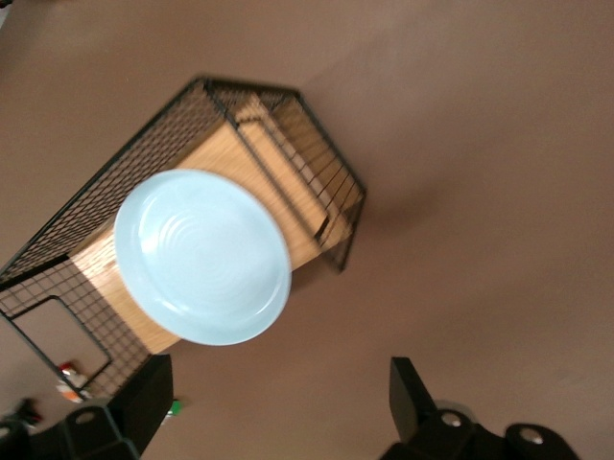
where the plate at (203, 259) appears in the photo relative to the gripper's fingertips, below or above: above
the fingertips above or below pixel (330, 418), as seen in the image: above
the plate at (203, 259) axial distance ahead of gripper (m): 0.19
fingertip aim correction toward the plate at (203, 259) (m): left 0.09 and up 0.01
